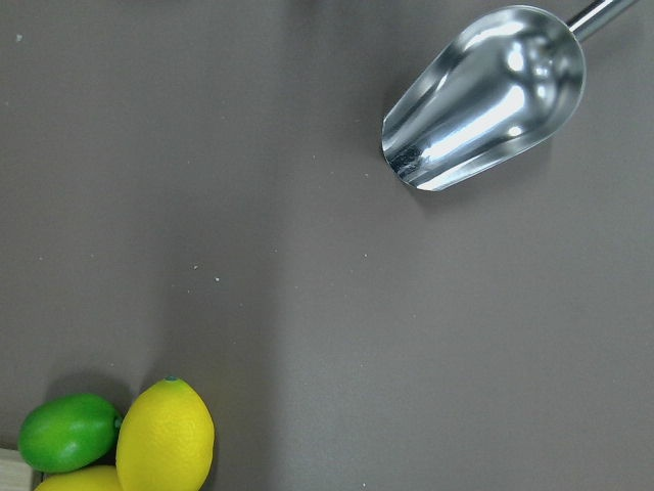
<question>How far away does point <422, 104> sit from the point where this was shot?
(A) 34.7 centimetres (B) 73.2 centimetres (C) 154.2 centimetres</question>
<answer>A</answer>
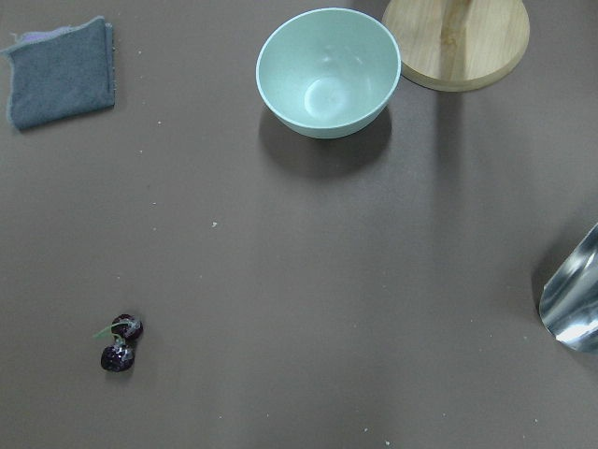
<question>How far away does point <368, 311> sit from the point where this was shot?
(A) 38.1 centimetres (B) 9.7 centimetres (C) 75.4 centimetres (D) 19.2 centimetres</question>
<answer>A</answer>
